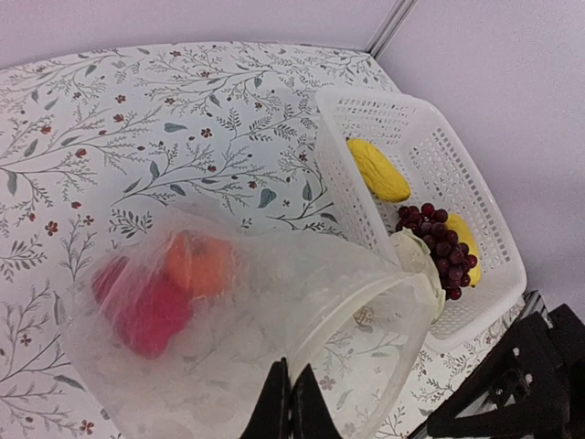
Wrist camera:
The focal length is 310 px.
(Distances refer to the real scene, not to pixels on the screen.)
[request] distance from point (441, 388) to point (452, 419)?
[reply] 28.6 centimeters.
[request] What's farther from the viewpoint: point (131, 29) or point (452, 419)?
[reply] Point (131, 29).
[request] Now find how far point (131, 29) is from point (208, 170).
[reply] 31.7 centimeters.
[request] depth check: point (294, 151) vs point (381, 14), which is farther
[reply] Point (381, 14).
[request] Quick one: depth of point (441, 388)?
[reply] 35.1 centimeters.
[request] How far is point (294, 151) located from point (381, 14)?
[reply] 49.8 centimeters.
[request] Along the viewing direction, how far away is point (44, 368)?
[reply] 21.1 centimeters.
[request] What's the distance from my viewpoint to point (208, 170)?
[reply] 38.2 centimeters.
